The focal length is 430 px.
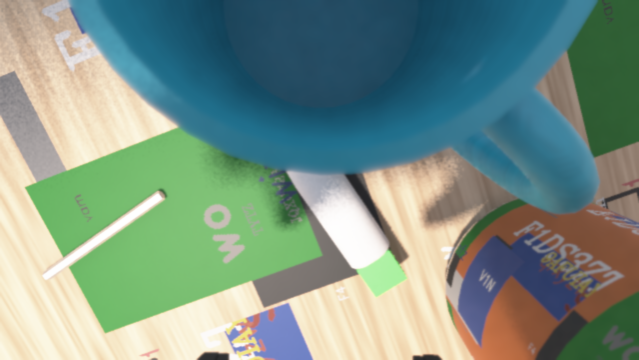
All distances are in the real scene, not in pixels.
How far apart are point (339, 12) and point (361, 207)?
6.1 centimetres

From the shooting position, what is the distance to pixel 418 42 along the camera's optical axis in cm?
12.3

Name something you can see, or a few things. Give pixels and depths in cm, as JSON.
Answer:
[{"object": "plug", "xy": [350, 228], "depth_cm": 13.8}, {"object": "mug", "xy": [350, 68], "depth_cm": 13.6}]

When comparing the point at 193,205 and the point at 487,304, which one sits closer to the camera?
the point at 487,304

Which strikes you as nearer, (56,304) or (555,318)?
(555,318)

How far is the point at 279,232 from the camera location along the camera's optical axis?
15.2 centimetres

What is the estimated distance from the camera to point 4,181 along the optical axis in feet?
0.480

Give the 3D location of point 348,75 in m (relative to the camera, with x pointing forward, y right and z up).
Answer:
(0.136, 0.009, 0.033)

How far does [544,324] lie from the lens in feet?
0.313

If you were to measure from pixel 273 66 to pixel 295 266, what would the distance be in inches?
2.73

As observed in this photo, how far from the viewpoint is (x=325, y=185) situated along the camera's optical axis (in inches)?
5.29

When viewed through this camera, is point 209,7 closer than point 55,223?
Yes

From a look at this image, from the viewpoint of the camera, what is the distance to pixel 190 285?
15.6 centimetres

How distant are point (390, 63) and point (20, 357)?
17.1 centimetres

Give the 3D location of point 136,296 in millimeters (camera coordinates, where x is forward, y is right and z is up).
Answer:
(156, -66, -42)

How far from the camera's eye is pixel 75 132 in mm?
143

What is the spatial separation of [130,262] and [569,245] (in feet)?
0.453

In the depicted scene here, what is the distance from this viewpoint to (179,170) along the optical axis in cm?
14.6
